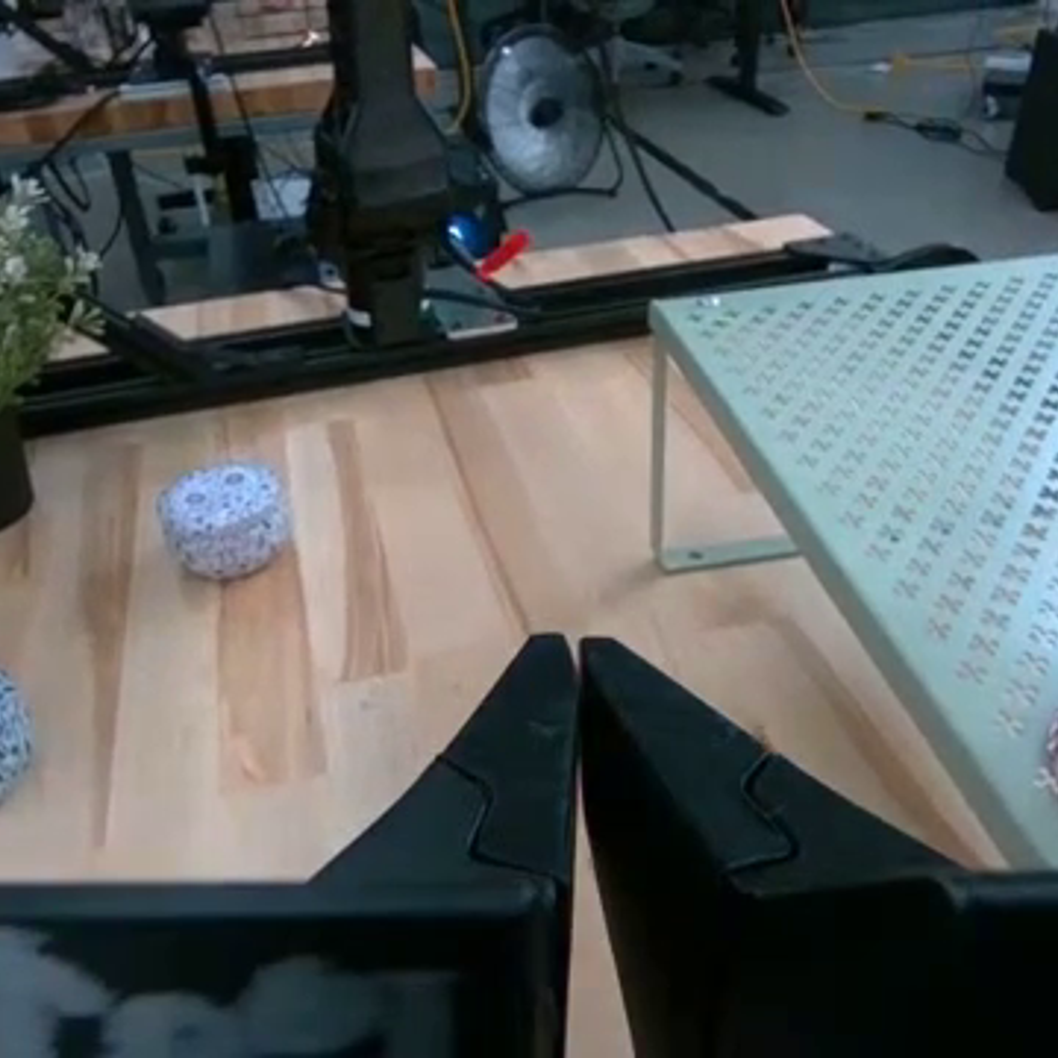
What's the camera's distance to the lilac patterned round cup seen at <221, 504>? Reply in plain English.
=> The distance from the camera to the lilac patterned round cup seen at <221, 504> is 48 centimeters.
I'm curious how wide the lilac patterned round cup seen at <221, 504> is. Reply in plain English.
=> The span of the lilac patterned round cup seen at <221, 504> from edge to edge is 6 centimeters.
